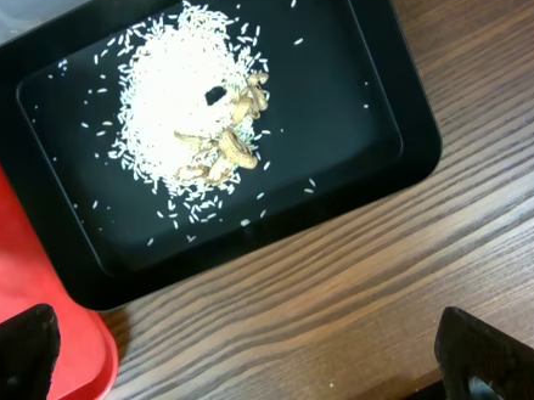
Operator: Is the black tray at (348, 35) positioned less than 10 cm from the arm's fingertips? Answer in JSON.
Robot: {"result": false}
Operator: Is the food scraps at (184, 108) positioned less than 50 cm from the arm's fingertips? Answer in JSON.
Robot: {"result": true}
